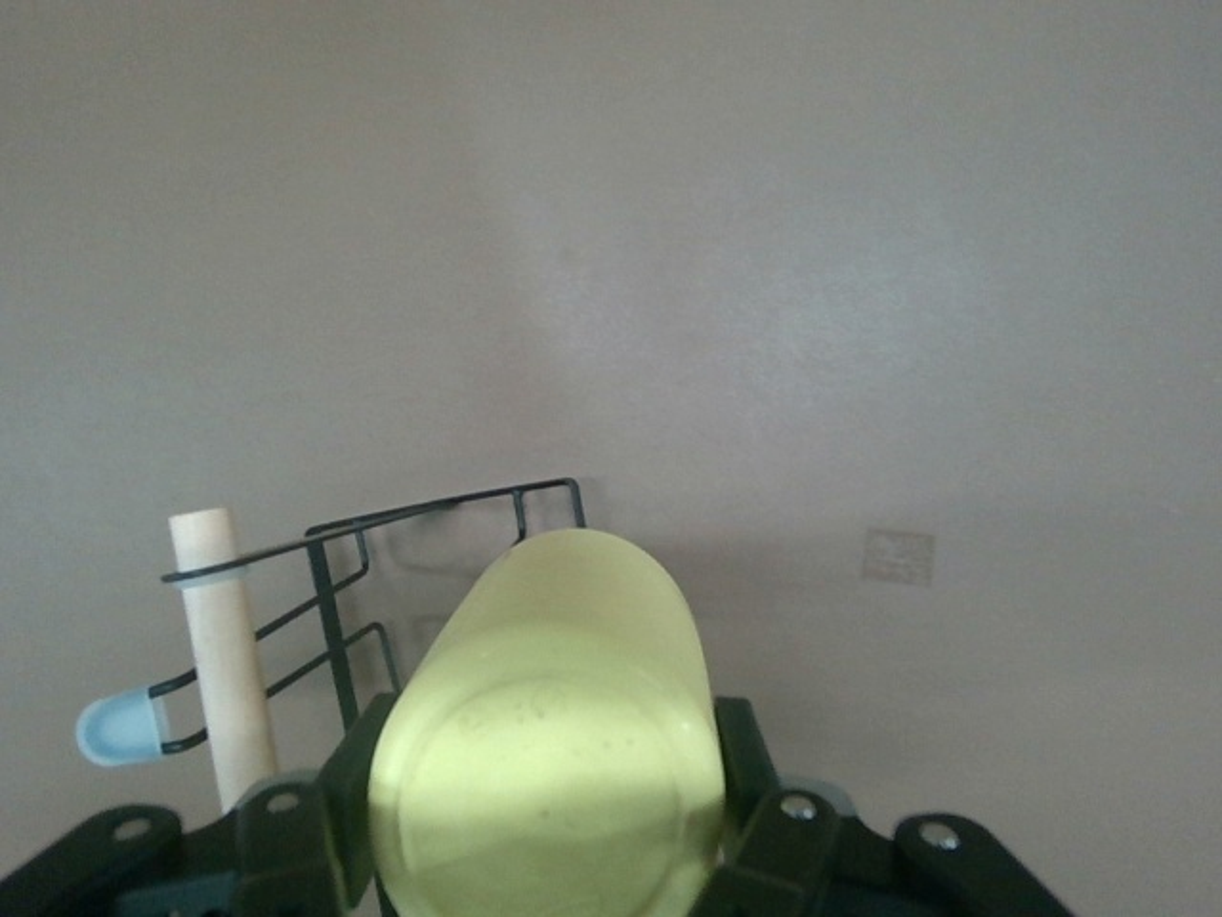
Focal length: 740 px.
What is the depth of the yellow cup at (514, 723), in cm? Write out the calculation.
Real size ≈ 5.4 cm
Opposite edges: (386, 723), (715, 723)
Size in the image = 715 - 386 = 329 px
Distance from the camera = focal length × real size / size in the image = 740 × 5.4 / 329 = 12.1 cm
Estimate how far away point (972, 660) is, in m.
0.321
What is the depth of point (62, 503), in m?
0.370
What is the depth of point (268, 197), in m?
0.351
